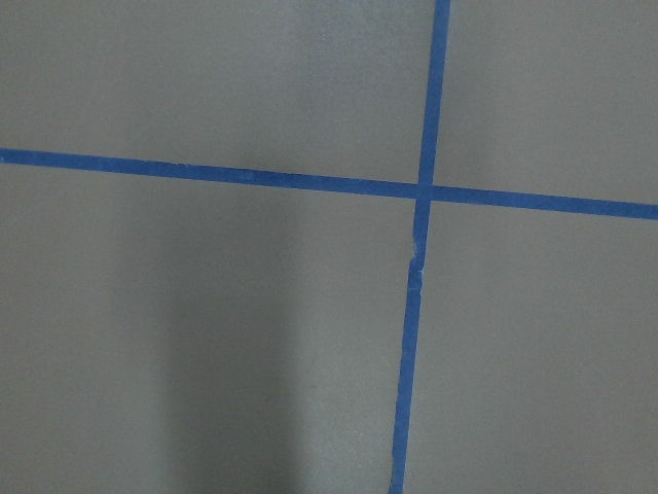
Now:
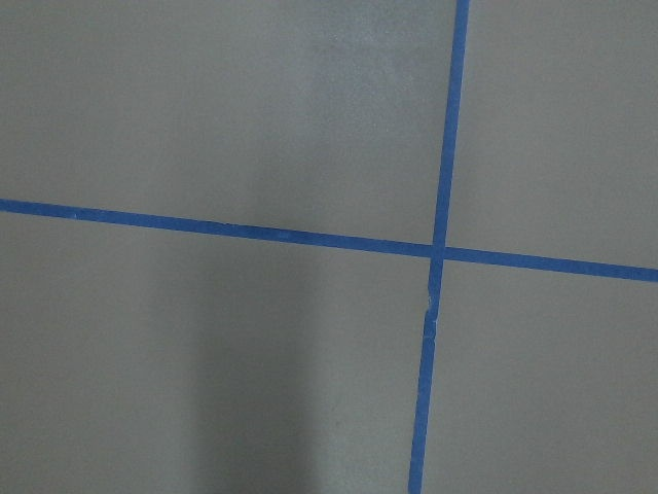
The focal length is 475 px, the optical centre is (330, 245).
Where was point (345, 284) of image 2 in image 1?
[319, 231]
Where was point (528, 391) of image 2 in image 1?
[525, 346]
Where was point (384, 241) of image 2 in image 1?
[362, 181]
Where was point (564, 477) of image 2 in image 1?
[563, 437]
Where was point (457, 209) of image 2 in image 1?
[446, 142]
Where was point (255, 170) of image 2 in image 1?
[210, 100]
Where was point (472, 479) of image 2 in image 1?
[462, 441]
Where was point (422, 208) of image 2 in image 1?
[405, 141]
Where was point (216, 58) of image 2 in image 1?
out of view
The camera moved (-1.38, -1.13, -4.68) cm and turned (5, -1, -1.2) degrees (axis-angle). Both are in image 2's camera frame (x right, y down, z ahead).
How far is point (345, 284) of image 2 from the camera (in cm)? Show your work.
In image 1: (319, 231)
Lens distortion: small
Corrected for the turn = (319, 231) rotated by (-5, 1, 1.2) degrees = (327, 272)
Disparity in x = 327 - 345 = -18 px
Pixels from centre = 327 - 330 = -3 px
Depth = (focal length * move right - pixels from centre * move ahead) / disparity = (475 * (-1.38) - (-3) * (-4.68)) / (-18) = (-655.5 - 14.04) / (-18) = -669.54 / (-18) = 37.2 cm
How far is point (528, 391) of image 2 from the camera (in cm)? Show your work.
In image 1: (525, 346)
Lens distortion: small
Corrected for the turn = (525, 346) rotated by (-5, 1, 1.2) degrees = (537, 396)
Disparity in x = 537 - 528 = 9 px, too small to triangulate
Depth: about 36.4 cm
